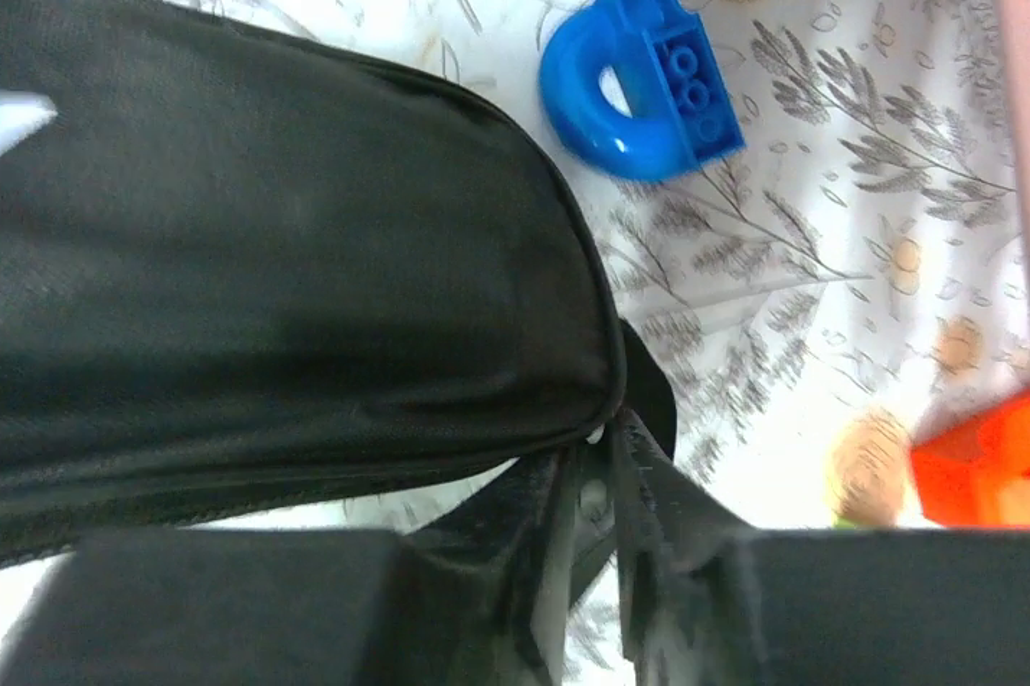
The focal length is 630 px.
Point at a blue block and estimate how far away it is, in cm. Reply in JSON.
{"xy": [633, 33], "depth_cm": 14.4}
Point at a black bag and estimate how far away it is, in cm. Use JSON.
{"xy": [298, 319], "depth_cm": 12.1}
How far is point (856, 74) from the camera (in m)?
0.188
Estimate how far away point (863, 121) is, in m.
0.190
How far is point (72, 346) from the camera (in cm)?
11.0
